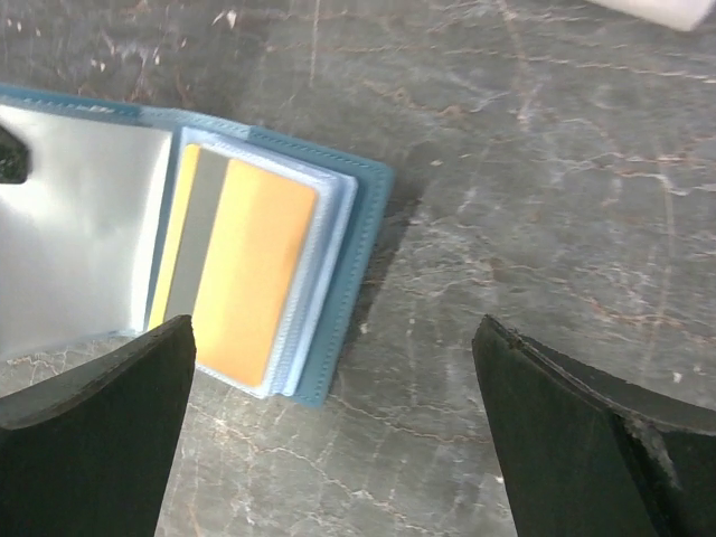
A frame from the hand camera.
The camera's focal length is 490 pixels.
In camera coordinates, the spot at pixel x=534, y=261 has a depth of 0.19 metres.
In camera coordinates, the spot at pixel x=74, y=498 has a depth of 0.08 metres.
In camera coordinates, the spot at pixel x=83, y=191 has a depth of 0.17 metres.
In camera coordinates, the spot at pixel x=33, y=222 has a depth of 0.16 metres.
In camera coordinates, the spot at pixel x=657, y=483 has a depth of 0.07 metres.
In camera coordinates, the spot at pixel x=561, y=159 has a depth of 0.19 metres.
